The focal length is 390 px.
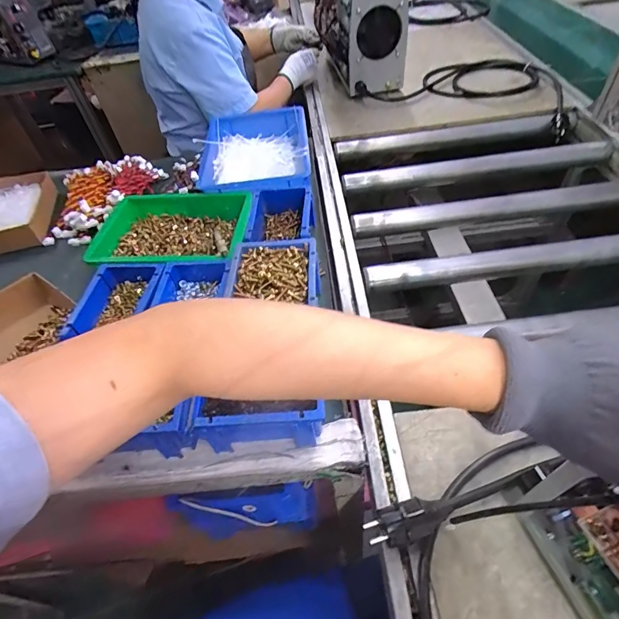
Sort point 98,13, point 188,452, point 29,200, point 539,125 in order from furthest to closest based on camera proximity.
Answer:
point 98,13 → point 539,125 → point 29,200 → point 188,452

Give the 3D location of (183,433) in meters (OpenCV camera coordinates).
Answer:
(-0.143, 0.141, 0.445)

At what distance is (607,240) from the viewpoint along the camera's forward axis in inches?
26.25

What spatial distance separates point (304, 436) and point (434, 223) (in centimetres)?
53.1

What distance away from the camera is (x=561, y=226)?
1081 mm

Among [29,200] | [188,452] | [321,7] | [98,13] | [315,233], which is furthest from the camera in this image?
[98,13]

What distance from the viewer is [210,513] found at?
59.2 centimetres

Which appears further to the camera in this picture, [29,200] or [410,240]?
[410,240]

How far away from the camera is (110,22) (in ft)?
5.232

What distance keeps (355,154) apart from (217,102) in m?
0.376

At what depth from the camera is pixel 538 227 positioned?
3.583 feet

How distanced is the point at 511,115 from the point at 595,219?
14.49 inches

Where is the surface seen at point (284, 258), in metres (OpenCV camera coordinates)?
(-0.035, -0.072, 0.557)

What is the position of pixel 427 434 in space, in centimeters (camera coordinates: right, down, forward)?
(14.2, 15.0, 47.3)

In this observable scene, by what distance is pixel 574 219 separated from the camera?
1058 millimetres

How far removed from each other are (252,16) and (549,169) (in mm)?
1396

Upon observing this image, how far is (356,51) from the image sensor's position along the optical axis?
3.310 ft

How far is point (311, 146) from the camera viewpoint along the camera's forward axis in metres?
0.918

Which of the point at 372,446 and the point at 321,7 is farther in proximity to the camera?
the point at 321,7

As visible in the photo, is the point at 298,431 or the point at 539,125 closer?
the point at 298,431

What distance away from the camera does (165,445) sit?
45.6 centimetres

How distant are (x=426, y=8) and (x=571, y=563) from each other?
1.777 metres

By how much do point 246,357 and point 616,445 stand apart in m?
0.201
